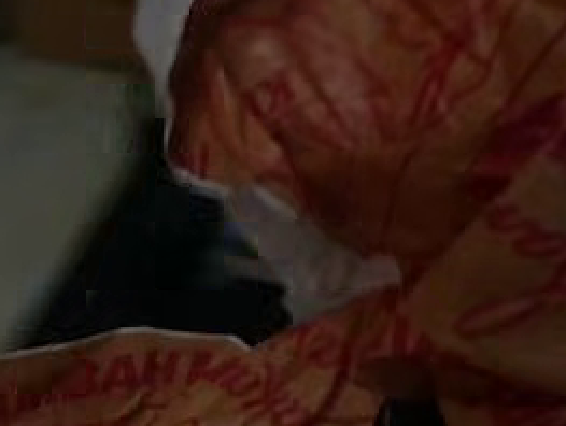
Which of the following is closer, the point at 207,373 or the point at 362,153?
the point at 362,153

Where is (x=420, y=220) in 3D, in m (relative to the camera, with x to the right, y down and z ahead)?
(0.014, 0.001, 0.088)

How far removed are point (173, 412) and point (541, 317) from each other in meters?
0.067

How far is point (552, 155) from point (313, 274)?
47 millimetres

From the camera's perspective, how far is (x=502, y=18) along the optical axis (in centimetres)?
8.6

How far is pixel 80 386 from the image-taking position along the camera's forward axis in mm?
135

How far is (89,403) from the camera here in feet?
0.440

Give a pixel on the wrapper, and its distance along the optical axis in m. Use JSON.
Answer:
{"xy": [405, 194], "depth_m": 0.087}

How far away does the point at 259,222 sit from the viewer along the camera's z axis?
0.402 ft

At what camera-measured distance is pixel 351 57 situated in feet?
0.305

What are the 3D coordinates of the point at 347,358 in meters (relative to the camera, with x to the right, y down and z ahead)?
(0.008, 0.018, 0.110)

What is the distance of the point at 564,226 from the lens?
76 mm

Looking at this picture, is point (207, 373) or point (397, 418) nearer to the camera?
point (397, 418)

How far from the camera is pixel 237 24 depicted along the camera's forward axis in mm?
104

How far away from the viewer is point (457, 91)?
8.5 cm
